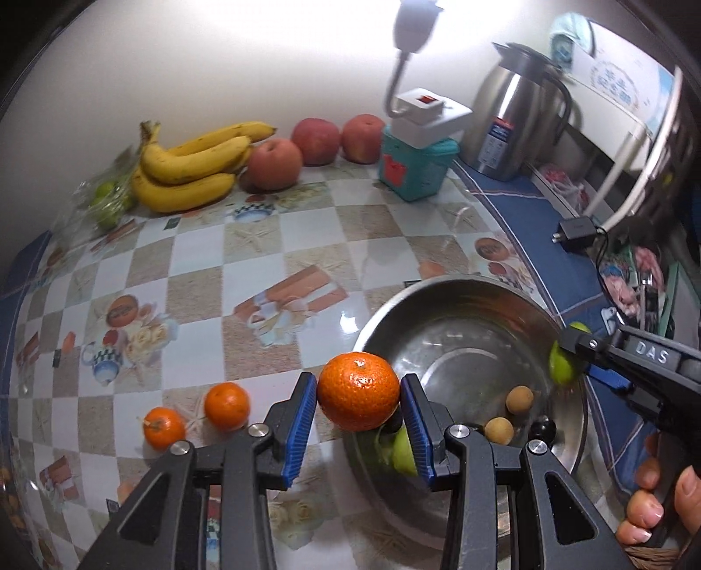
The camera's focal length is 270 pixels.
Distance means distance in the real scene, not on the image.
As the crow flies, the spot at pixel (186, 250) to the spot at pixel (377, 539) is 34.0 cm.
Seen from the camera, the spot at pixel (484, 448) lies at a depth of 6.4 cm.
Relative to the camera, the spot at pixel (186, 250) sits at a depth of 26.0 cm.
